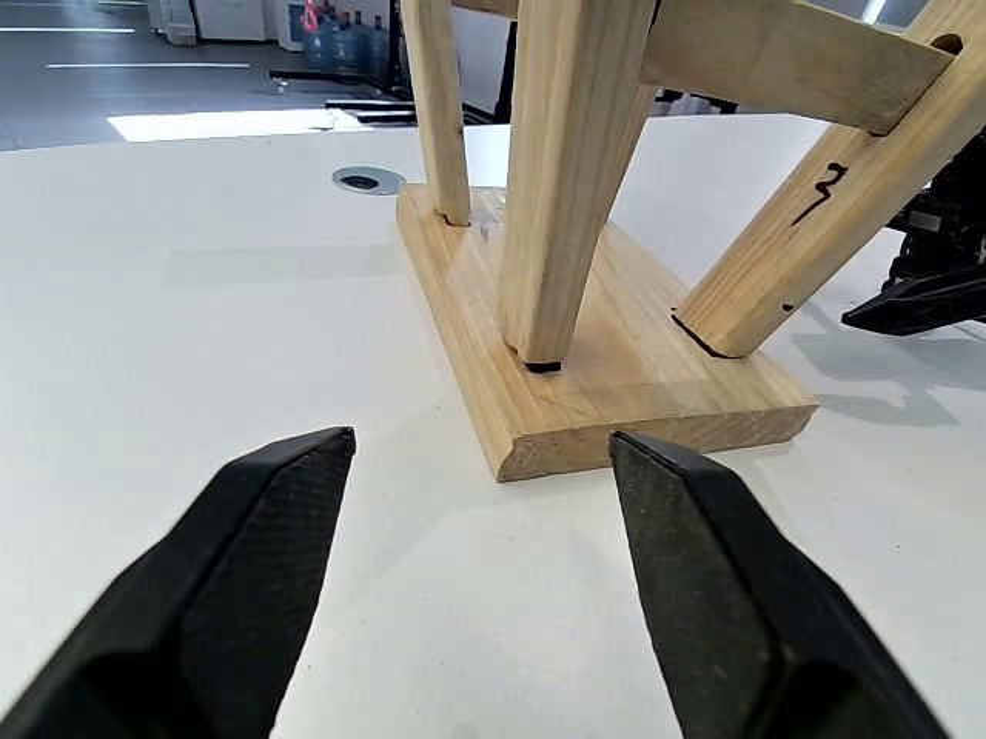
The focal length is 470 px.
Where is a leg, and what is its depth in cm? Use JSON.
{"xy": [580, 46], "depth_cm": 10.9}
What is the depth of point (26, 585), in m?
0.124
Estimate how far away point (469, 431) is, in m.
0.190
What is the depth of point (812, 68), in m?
0.132
